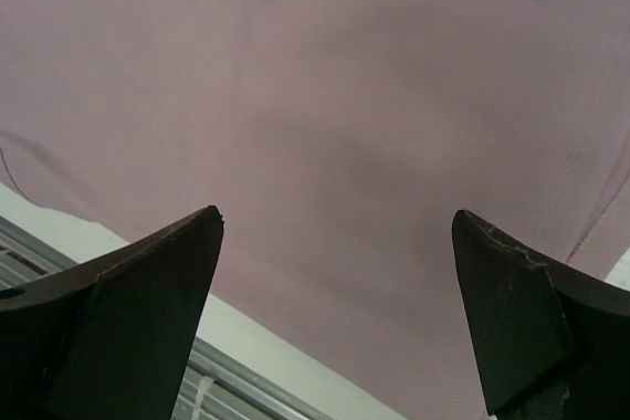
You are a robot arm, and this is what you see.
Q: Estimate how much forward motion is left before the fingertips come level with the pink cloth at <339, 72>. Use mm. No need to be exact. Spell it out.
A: eighty-seven millimetres
